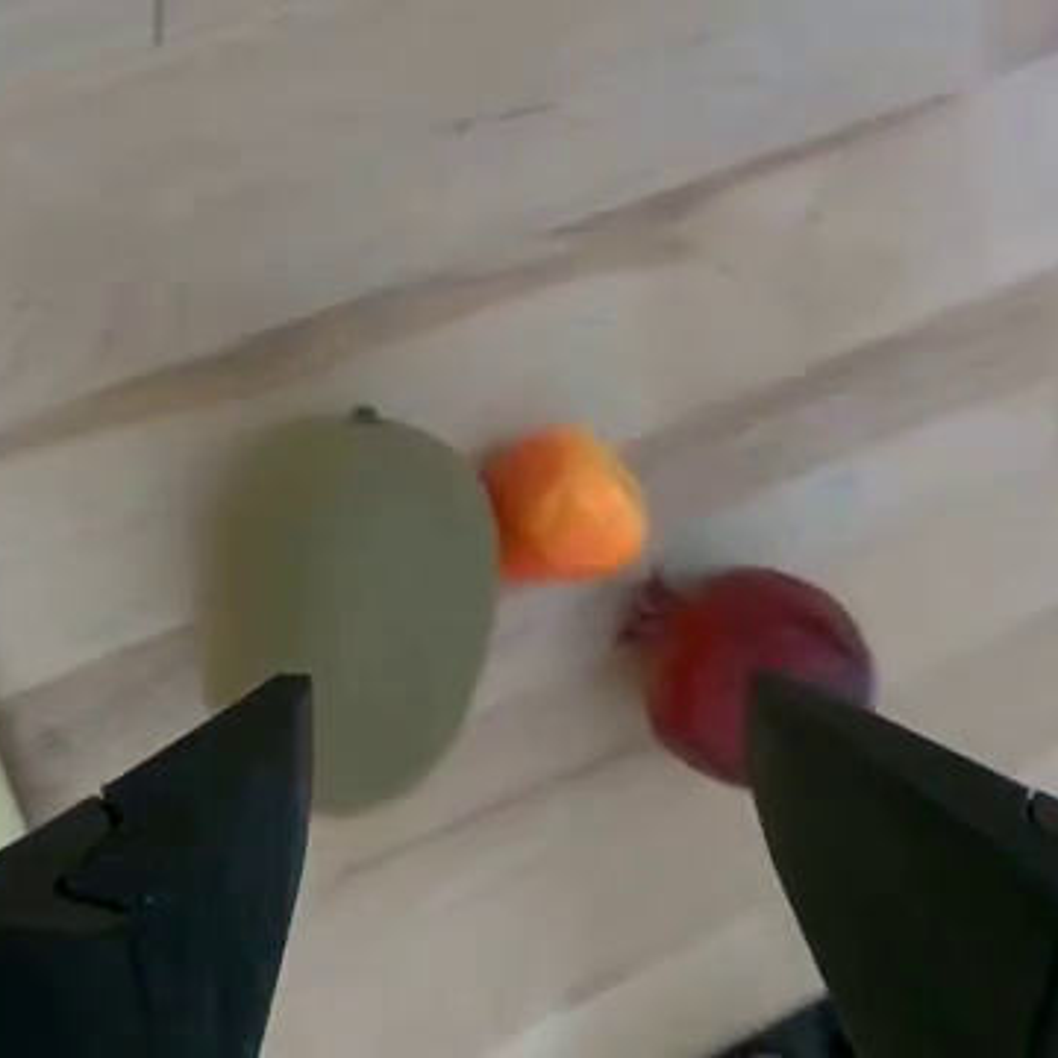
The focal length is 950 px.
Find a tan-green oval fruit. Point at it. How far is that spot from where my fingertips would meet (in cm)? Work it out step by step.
Where the fingertips would meet: at (524, 704), depth ≈ 11.0 cm
Tan-green oval fruit: at (348, 592), depth ≈ 14.7 cm
Forward = object depth - fingertip depth = 14.7 - 11.0 = 3.7 cm
Right of the fingertips ≈ -2.4 cm
Down from the fingertips ≈ -1.1 cm
Total distance = √(forward² + right² + down²) = √(3.7² + (-2.4)² + (-1.1)²) = 4.5 cm
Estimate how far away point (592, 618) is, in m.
0.214
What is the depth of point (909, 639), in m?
0.248
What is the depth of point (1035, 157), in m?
0.217
